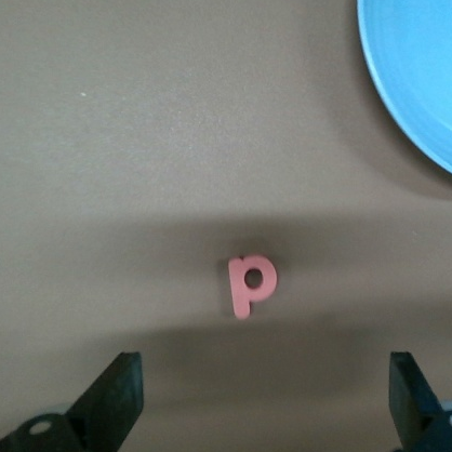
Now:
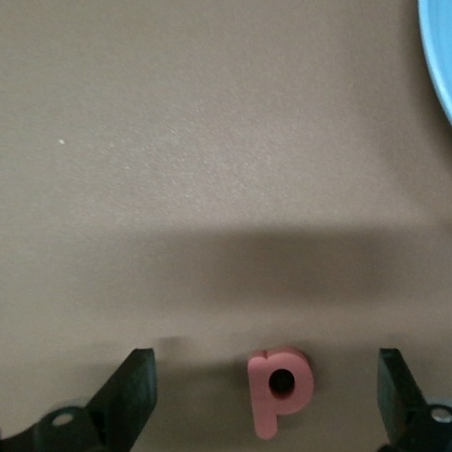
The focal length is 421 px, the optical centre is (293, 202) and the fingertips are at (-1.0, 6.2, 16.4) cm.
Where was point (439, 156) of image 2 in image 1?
[371, 116]
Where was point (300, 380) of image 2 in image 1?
[266, 276]
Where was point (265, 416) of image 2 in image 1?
[241, 302]
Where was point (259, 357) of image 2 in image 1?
[237, 259]
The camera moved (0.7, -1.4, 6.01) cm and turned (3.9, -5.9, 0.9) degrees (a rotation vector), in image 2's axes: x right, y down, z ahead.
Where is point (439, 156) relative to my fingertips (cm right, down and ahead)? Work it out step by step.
Same point in image 1: (371, 116)
Lens distortion: small
With the camera's turn undone = (371, 116) rotated by (-3.9, 5.9, -0.9) degrees = (415, 142)
Disparity in x = 415 - 439 = -24 px
Pixels from centre = 415 - 293 = 122 px
Depth = (focal length * move right - pixels from centre * move ahead) / disparity = (421 * 0.7 - 122 * 6.01) / (-24) = (294.7 - 733.22) / (-24) = -438.52 / (-24) = 18.3 cm
Right of the camera = (x - centre x) * depth / focal length = (439 - 293) * 18.3 / 421 = 6.3 cm
Down from the camera = (y - centre y) * depth / focal length = (156 - 202) * 18.3 / 421 = -2.0 cm
From the fingertips = (right, down, depth) - fingertips = (6.3, -2.0, 18.3) - (-1.0, 6.2, 16.4) = (7.3, -8.2, 1.9) cm
Between the fingers? no
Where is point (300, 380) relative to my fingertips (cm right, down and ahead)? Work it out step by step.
Same point in image 1: (266, 276)
Lens distortion: small
With the camera's turn undone = (266, 276) rotated by (-3.9, 5.9, -0.9) degrees = (311, 306)
Disparity in y = 306 - 380 = -74 px
Pixels from centre = 306 - 202 = 104 px
Depth = (focal length * move down - pixels from centre * move ahead) / disparity = (421 * (-1.4) - 104 * 6.01) / (-74) = (-589.4 - 625.04) / (-74) = -1214.44 / (-74) = 16.4 cm
Right of the camera = (x - centre x) * depth / focal length = (300 - 293) * 16.4 / 421 = 0.3 cm
Down from the camera = (y - centre y) * depth / focal length = (380 - 202) * 16.4 / 421 = 6.9 cm
From the fingertips = (right, down, depth) - fingertips = (0.3, 6.9, 16.4) - (-1.0, 6.2, 16.4) = (1.3, 0.7, 0.0) cm
Between the fingers? yes
